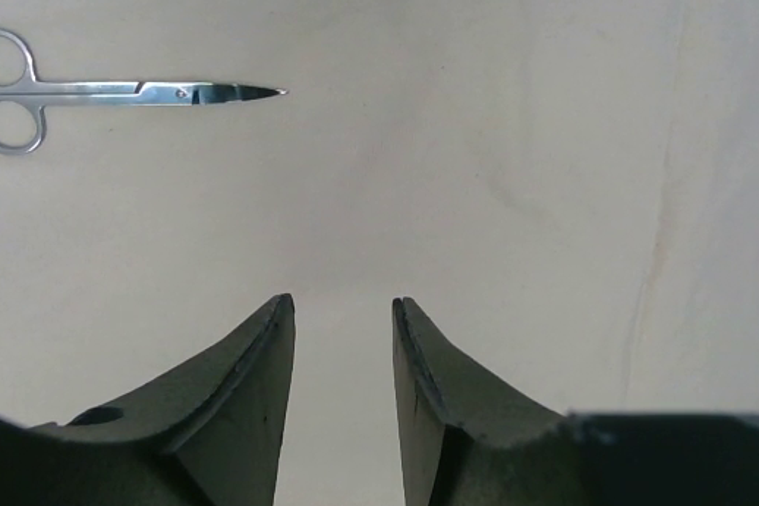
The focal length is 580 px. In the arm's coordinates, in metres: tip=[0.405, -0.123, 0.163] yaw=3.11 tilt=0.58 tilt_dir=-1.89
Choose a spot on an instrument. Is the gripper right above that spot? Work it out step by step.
Instrument: at (34, 94)
Going straight down, the gripper lands at: (305, 182)
Gap right in the image: about -0.117 m
Gap up in the image: about 0.043 m
Image right, in the arm's axes = (cos(yaw), sin(yaw)) = (cos(3.11), sin(3.11)) = (-1.000, 0.032)
Image up, in the arm's axes = (-sin(yaw), cos(yaw)) = (-0.032, -1.000)
Move = gap right * image right + gap up * image up = -0.117 * (-1.000, 0.032) + 0.043 * (-0.032, -1.000) = (0.116, -0.047) m
New position = tip + move = (0.405, -0.123) + (0.116, -0.047) = (0.521, -0.170) m
Length of the move = sqrt(0.116^2 + (-0.047)^2) = 0.125 m
Lined up (within 0.02 m)? 0.125 >= 0.02, so no
